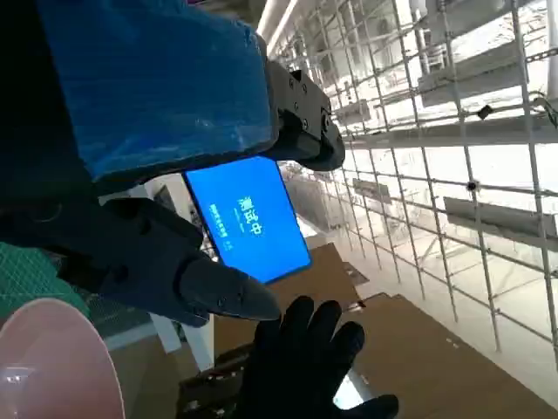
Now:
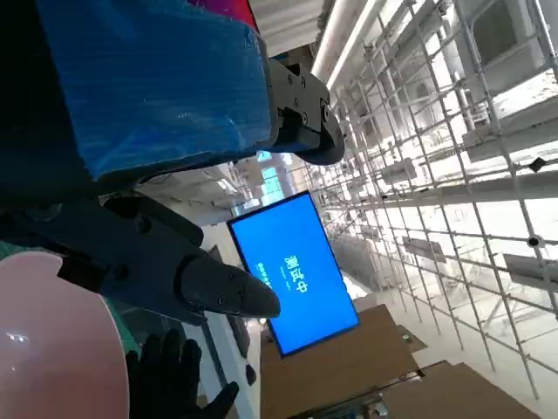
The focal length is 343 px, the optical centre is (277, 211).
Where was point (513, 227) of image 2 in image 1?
[455, 172]
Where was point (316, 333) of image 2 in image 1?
[270, 274]
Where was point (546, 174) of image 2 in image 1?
[491, 121]
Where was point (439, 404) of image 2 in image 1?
[377, 330]
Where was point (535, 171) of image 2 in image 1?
[482, 118]
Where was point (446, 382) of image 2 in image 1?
[384, 311]
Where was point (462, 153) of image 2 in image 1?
[416, 96]
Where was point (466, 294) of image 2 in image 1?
[406, 233]
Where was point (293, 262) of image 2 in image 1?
[247, 203]
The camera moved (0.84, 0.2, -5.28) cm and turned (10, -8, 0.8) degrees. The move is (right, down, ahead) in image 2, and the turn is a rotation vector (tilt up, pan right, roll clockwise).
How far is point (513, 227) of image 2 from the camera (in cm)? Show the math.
In image 1: (455, 172)
Lens distortion: small
With the camera's turn undone = (455, 172) rotated by (-10, 8, -0.8) degrees = (520, 228)
Parallax in x = 520 - 513 = 7 px, too small to triangulate
Estimated depth ~ 311.8 cm
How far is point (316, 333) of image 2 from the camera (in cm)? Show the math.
In image 1: (270, 274)
Lens distortion: small
With the camera's turn undone = (270, 274) rotated by (-10, 8, -0.8) degrees = (320, 339)
Parallax in y = 339 - 333 = 6 px, too small to triangulate
Estimated depth ~ 139.7 cm
